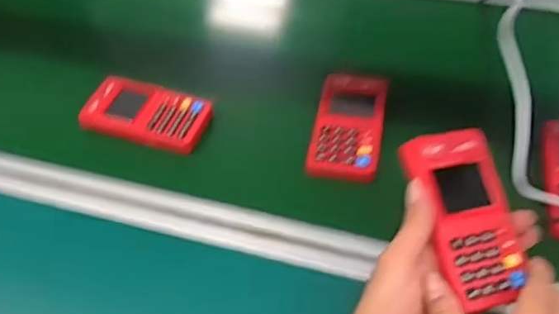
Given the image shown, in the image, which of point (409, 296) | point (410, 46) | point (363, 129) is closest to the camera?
point (409, 296)

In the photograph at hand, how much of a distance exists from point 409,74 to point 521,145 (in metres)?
0.783

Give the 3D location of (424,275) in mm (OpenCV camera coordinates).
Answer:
(108, 88, 449)

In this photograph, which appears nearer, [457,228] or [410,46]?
[457,228]

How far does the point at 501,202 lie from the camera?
47.6cm

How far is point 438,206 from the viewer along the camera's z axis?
45.4 centimetres

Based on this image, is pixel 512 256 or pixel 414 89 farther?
pixel 414 89

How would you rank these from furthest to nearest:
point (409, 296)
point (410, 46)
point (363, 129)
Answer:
1. point (410, 46)
2. point (363, 129)
3. point (409, 296)

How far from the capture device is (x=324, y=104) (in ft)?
2.203

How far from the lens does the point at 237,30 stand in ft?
3.899

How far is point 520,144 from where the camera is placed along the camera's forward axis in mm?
379

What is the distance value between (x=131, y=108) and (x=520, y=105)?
1.393 feet

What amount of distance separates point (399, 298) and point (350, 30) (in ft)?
2.606

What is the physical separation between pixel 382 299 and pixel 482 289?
76mm

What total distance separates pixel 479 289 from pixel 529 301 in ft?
0.127

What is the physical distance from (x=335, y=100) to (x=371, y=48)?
0.516 meters

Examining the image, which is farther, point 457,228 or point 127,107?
point 127,107

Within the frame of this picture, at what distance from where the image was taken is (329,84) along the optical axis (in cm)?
67.2

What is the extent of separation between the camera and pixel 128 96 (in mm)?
671

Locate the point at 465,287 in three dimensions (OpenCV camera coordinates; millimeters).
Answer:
(138, 97, 449)

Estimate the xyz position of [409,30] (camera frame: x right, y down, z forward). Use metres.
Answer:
(0.239, -0.231, 1.105)

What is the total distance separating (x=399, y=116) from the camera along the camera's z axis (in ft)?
3.878

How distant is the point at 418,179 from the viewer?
461mm
